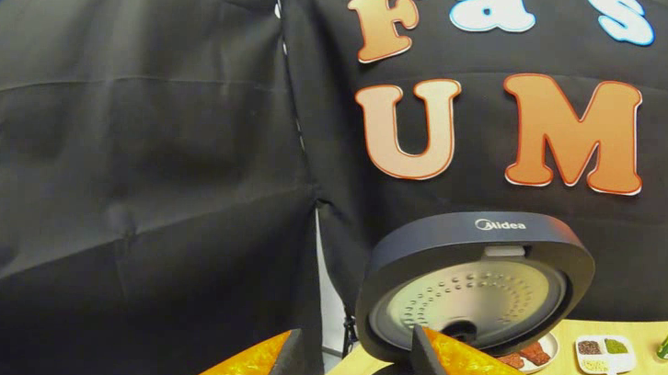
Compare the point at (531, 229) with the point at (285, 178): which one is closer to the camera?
The point at (531, 229)

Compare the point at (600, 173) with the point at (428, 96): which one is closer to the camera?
The point at (600, 173)

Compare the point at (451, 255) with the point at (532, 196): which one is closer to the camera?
The point at (451, 255)

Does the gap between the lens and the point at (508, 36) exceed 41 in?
No

